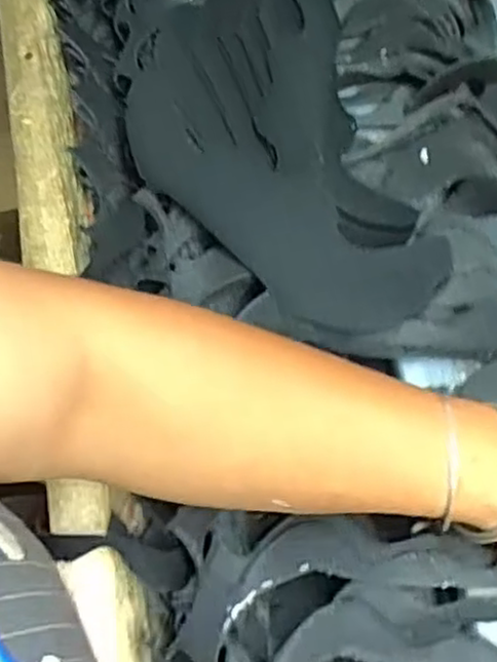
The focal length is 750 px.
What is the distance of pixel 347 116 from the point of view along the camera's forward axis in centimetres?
51.8

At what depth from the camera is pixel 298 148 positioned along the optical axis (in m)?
0.477

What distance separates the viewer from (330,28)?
52.6 cm

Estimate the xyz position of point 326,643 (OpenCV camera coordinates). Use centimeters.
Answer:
(3.7, 14.9, 37.9)

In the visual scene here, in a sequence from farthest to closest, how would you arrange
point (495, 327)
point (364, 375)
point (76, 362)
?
point (495, 327) → point (364, 375) → point (76, 362)

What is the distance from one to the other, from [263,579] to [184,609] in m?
0.042

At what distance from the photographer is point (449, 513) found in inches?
13.68

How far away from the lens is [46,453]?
32.1 centimetres

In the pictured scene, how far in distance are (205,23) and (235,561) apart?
0.341 meters

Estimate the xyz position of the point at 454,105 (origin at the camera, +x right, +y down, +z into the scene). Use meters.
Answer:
(0.134, -0.148, 0.489)

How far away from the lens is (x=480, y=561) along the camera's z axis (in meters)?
0.400

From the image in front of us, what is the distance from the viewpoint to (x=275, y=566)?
0.389m

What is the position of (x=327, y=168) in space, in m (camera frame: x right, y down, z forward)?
(0.050, -0.103, 0.472)

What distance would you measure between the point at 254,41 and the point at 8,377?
0.305m

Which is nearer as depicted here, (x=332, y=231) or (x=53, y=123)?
(x=332, y=231)

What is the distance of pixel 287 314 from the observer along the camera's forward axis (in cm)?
44.0

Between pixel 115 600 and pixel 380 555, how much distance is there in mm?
143

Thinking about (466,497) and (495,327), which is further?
(495,327)

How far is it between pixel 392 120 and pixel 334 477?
10.76 inches

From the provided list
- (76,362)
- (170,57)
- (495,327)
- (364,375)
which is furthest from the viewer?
(170,57)

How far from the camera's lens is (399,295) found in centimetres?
43.8

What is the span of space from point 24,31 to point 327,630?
45.0 centimetres

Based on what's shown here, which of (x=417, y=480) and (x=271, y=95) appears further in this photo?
(x=271, y=95)
